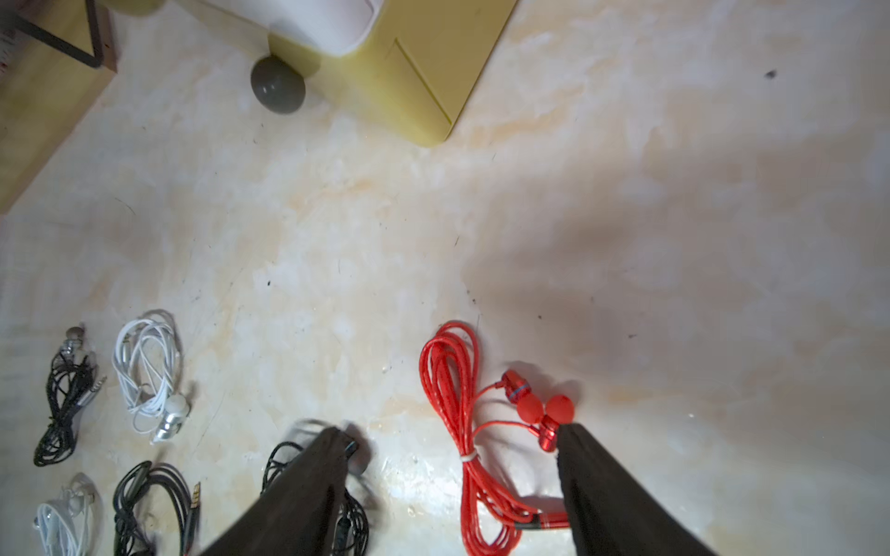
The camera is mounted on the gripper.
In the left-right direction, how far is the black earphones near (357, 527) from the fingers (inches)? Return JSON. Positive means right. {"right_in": -1.9}
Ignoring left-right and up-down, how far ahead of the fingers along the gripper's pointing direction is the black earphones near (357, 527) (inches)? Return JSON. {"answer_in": 1.2}
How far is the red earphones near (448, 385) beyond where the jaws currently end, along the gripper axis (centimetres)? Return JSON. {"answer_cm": 5.9}
